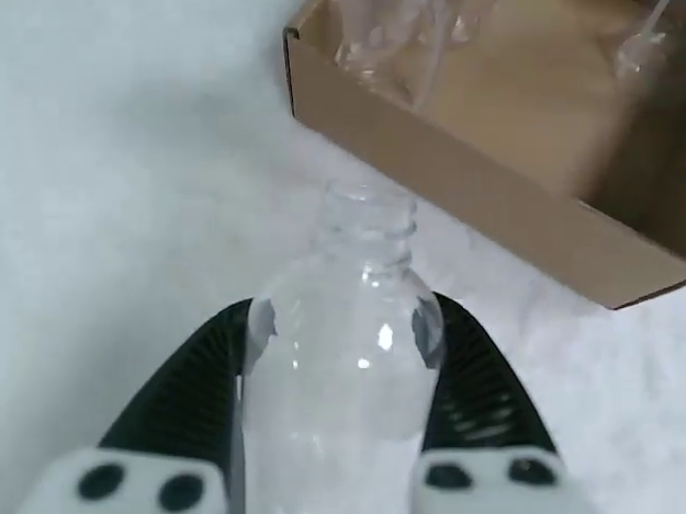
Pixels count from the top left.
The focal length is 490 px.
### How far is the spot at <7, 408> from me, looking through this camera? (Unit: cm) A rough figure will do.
19 centimeters

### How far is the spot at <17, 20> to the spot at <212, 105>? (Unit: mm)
119 millimeters

